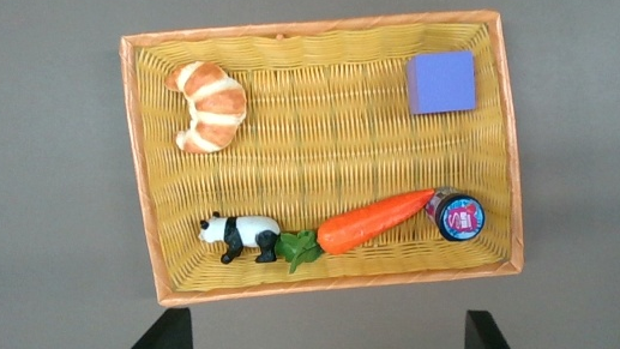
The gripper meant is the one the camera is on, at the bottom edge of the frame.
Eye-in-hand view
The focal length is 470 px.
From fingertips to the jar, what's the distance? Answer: roughly 12.7 inches
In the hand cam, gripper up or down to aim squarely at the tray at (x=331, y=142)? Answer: The answer is up.
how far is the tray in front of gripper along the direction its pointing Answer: About 15.1 inches, forward only.
